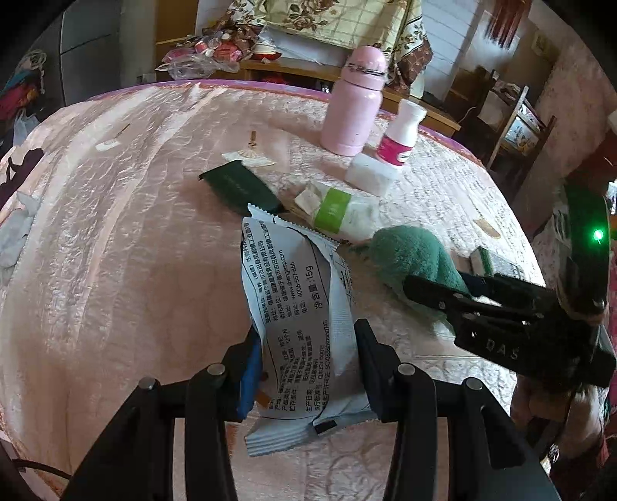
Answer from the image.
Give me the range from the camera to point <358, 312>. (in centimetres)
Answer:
18.2
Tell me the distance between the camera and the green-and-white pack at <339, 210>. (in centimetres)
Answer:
21.0
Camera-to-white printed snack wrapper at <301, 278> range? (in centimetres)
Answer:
10.5
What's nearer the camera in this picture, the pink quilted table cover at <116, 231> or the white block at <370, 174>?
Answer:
pink quilted table cover
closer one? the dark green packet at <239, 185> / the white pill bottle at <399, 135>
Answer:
dark green packet
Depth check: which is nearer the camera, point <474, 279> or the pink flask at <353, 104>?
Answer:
point <474, 279>
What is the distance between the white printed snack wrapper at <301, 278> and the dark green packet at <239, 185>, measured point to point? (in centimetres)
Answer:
13.2
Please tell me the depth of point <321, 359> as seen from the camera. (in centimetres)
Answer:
9.6
